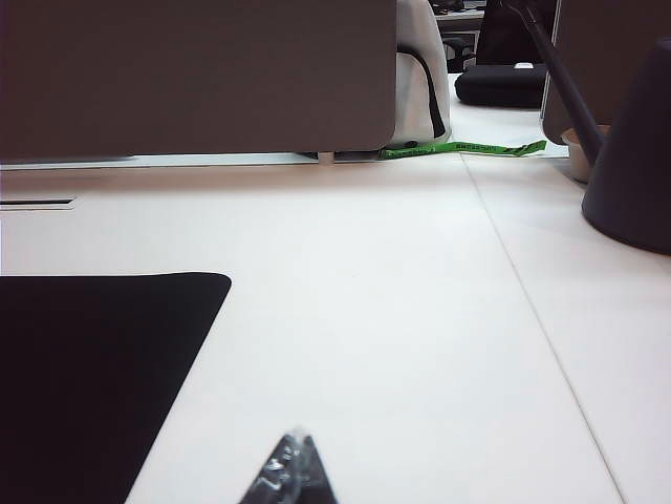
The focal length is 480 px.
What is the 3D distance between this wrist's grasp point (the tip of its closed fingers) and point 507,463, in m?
0.205

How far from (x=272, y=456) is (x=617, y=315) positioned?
275 millimetres

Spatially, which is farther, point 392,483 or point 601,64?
point 601,64

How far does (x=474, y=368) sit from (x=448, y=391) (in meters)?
0.029

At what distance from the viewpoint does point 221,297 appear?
1.334 ft

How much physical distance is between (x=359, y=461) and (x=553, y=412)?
12.1 centimetres

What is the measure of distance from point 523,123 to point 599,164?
0.390 metres

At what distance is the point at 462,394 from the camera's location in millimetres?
303

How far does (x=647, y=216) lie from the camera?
439 millimetres

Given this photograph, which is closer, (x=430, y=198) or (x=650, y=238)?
(x=650, y=238)

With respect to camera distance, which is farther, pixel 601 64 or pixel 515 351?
pixel 601 64

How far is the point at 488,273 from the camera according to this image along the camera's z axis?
42.6 cm

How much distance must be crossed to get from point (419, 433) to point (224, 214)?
37.0cm

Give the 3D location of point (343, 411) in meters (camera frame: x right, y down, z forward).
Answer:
(0.001, 0.099, 0.295)

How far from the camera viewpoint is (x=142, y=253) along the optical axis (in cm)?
48.7

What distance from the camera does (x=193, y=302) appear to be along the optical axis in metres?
0.401

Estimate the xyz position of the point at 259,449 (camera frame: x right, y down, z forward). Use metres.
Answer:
(-0.047, 0.113, 0.273)

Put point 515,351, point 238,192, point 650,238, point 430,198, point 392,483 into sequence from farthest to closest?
point 238,192
point 430,198
point 650,238
point 515,351
point 392,483

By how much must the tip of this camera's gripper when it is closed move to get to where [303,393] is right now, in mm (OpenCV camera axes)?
(-16, 55, 213)

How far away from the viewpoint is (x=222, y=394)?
31.2 cm

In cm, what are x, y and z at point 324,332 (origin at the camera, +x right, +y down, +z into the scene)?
(-1.3, 6.2, 36.3)

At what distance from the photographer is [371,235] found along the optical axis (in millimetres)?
500

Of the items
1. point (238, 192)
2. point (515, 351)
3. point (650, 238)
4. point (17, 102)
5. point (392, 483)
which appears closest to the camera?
point (392, 483)

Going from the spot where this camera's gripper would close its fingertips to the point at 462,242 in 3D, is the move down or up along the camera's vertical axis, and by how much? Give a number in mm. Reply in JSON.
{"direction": "up", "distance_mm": 46}

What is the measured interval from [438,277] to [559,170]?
12.82 inches

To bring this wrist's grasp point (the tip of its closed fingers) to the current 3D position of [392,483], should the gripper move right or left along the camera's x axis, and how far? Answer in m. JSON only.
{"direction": "right", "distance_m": 0.036}

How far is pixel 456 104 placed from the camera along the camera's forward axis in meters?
1.002
